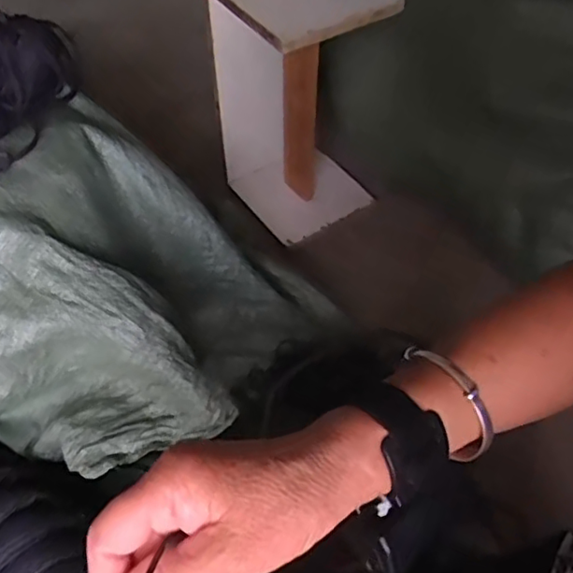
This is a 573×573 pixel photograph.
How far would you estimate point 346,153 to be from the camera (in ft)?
3.884

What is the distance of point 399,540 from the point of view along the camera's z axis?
1.010 ft

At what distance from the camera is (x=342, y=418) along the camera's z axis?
0.955 ft

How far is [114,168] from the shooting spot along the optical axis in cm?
76.0

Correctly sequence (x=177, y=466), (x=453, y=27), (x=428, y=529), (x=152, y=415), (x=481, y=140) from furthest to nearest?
(x=481, y=140) > (x=453, y=27) > (x=152, y=415) > (x=428, y=529) > (x=177, y=466)

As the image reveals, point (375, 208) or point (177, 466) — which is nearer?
point (177, 466)

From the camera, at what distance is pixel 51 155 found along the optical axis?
26.65 inches

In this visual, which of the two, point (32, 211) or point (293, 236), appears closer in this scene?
point (32, 211)

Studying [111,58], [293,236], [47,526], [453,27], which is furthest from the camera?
[111,58]

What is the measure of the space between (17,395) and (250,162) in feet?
1.906

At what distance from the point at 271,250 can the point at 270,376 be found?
0.867ft

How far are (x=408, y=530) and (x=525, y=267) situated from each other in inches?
27.59

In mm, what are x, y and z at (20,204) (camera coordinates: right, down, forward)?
(-291, -90, 643)

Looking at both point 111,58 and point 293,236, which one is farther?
point 111,58

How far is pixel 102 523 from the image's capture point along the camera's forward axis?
260 mm

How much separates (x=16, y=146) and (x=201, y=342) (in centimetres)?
38.1

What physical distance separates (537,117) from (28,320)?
27.72 inches

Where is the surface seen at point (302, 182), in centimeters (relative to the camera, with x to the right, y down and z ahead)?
(3.0, -19.7, 110.7)

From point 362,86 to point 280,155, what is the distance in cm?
19.5

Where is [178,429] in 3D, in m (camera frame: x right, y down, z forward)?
(-0.125, 0.164, 0.688)

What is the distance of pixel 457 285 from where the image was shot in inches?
38.37

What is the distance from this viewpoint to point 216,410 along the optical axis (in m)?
0.673

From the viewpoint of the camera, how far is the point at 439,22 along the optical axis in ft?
2.712
